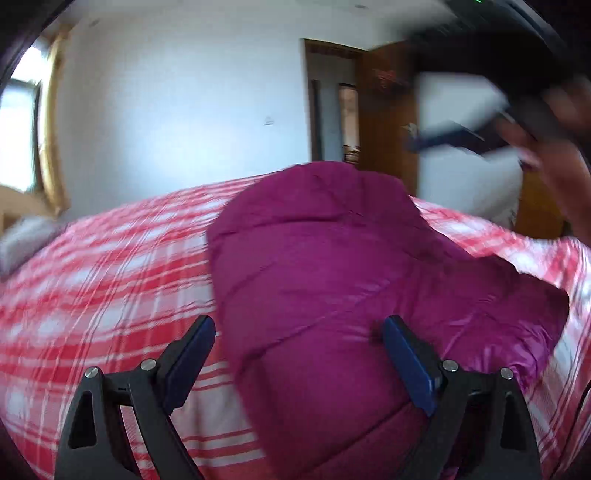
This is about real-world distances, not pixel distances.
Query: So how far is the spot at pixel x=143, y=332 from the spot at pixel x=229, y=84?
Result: Estimated: 232.9 cm.
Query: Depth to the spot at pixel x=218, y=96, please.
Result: Close to 170.2 cm.
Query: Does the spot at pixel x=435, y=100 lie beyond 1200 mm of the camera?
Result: Yep
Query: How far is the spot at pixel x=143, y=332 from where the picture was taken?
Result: That's 21.2 cm.
